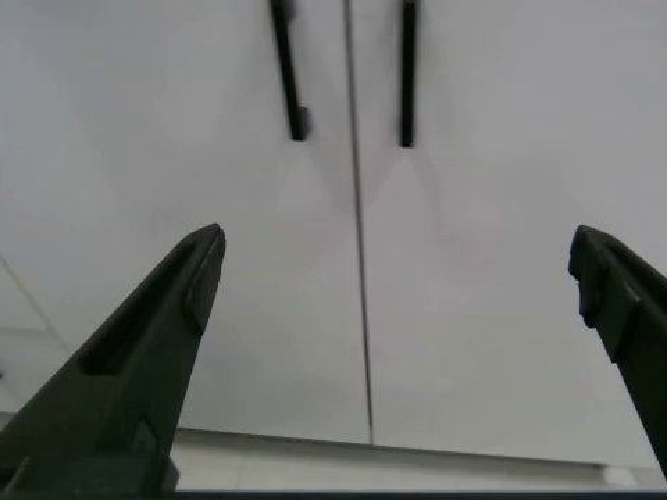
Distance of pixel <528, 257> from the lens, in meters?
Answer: approx. 0.395 meters
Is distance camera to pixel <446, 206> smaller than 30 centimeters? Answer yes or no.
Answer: no
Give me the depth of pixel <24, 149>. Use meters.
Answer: approx. 0.410 meters
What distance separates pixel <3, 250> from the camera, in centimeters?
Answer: approx. 50.3 centimeters
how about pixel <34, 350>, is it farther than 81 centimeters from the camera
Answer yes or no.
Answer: no
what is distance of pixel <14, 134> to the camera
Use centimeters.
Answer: approx. 40.1 centimeters
